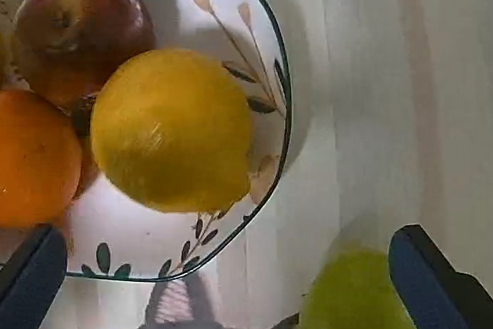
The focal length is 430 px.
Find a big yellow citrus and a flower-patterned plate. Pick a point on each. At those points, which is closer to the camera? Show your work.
Big yellow citrus: pixel (174, 129), depth ~ 13.9 cm
Flower-patterned plate: pixel (229, 7), depth ~ 18.8 cm
Comparison: 13.9 < 18.8
Closer: big yellow citrus
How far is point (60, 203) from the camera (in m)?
0.18
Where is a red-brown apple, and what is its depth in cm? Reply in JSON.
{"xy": [84, 32], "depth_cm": 15.9}
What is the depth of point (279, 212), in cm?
19.3
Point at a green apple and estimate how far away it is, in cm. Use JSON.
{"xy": [361, 323], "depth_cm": 13.7}
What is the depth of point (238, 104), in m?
0.15
